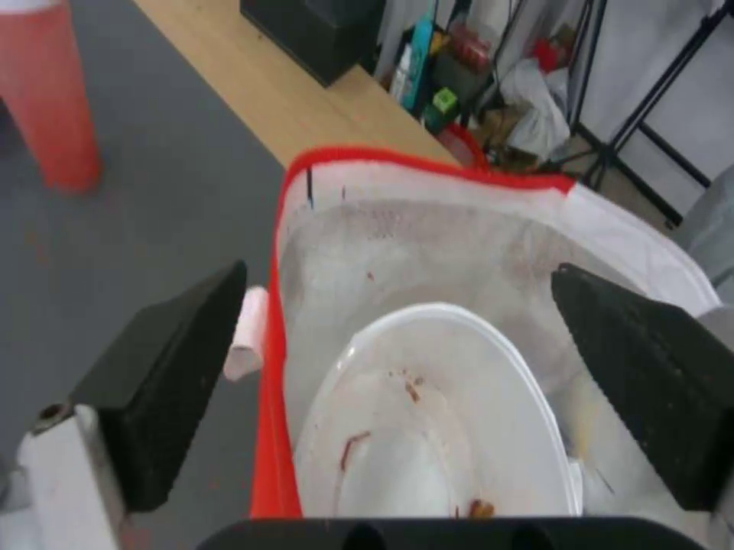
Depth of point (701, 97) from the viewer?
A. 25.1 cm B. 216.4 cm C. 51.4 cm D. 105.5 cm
B
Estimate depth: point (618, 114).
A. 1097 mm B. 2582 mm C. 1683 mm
B
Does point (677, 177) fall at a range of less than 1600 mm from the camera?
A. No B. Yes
A
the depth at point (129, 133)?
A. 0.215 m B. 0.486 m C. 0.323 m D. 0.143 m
B
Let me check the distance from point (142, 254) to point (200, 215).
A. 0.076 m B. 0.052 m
A
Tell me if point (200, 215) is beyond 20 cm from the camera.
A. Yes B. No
A
